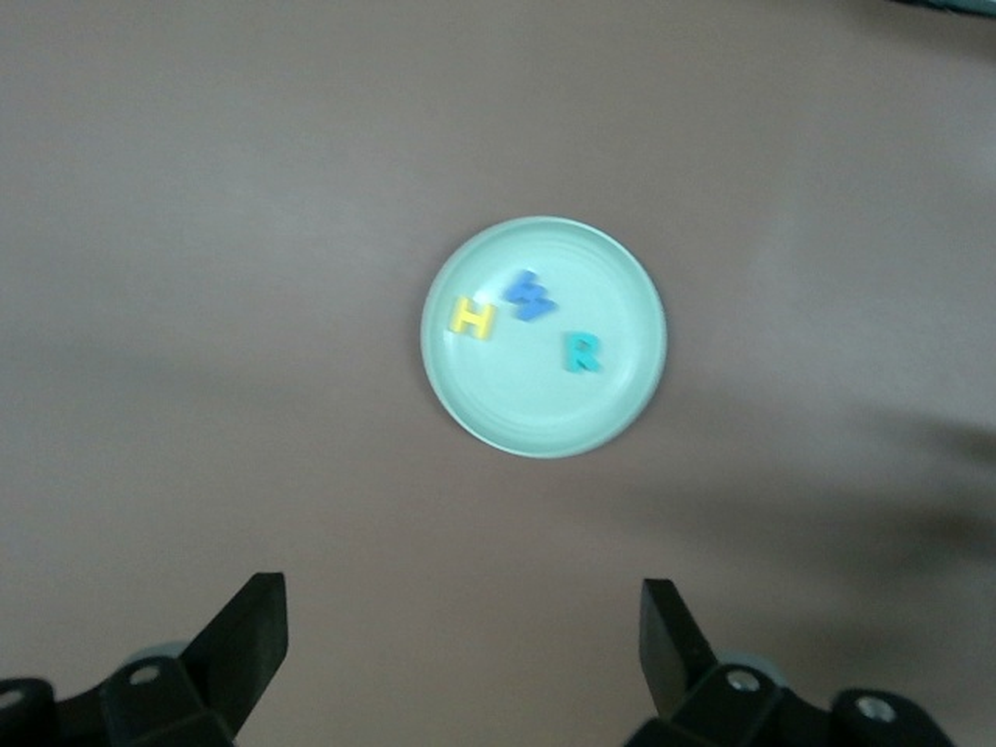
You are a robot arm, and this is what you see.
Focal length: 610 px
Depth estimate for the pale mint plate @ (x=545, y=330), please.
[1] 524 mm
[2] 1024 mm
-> 1
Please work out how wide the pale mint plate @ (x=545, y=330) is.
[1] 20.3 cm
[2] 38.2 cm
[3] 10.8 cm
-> 1
